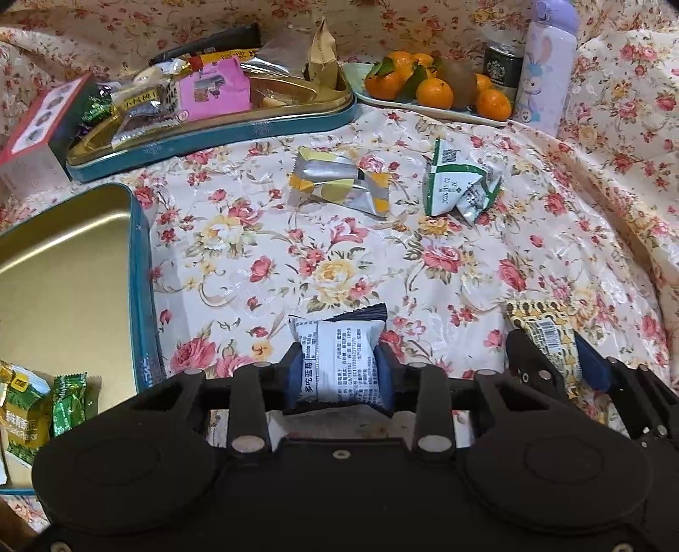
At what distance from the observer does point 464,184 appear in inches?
8.30

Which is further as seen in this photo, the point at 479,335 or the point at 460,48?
the point at 460,48

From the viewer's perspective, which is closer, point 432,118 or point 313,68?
point 313,68

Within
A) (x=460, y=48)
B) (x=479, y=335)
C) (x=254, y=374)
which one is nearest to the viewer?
(x=254, y=374)

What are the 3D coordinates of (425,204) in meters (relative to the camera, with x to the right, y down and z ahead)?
(0.064, -0.055, 0.233)

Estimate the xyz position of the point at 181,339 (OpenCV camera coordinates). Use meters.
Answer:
(-0.095, 0.038, 0.167)

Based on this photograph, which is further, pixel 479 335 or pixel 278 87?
pixel 278 87

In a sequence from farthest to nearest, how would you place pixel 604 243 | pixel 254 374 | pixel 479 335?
pixel 604 243, pixel 479 335, pixel 254 374

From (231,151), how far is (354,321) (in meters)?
0.194

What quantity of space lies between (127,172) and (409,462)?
0.312 meters

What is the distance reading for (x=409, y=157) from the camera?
251 mm

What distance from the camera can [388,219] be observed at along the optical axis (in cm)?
22.3

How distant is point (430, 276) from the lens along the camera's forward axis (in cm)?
20.0

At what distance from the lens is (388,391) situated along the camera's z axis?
10.4 centimetres

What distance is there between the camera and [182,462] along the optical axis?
49mm

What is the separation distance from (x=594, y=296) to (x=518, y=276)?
0.082m

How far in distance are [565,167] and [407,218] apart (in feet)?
0.762

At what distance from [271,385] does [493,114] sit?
13.95 inches

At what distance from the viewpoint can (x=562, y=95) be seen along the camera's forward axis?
0.880ft

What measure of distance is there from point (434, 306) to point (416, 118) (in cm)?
19.3

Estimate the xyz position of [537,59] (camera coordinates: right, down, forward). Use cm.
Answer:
(22.7, -25.2, 25.0)

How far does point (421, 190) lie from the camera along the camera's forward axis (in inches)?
9.61

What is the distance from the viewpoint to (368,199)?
0.217m
